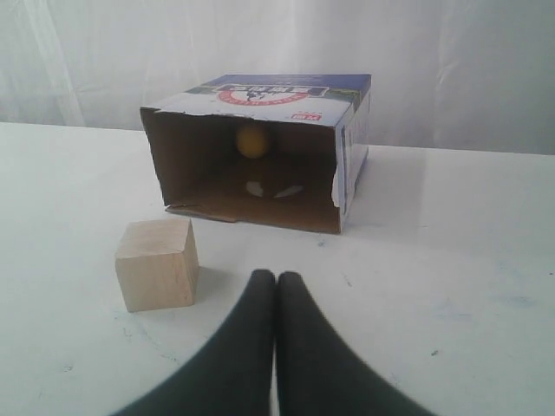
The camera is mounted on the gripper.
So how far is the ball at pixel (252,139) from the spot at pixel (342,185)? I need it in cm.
21.7
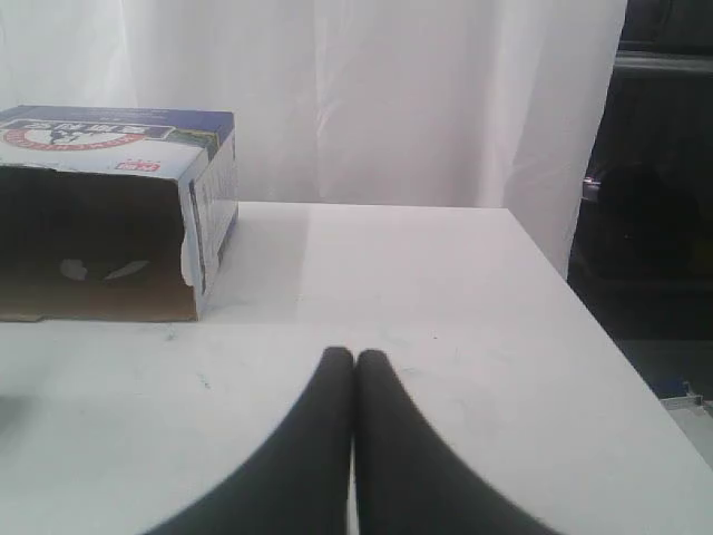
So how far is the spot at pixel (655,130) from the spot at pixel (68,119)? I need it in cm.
103.2
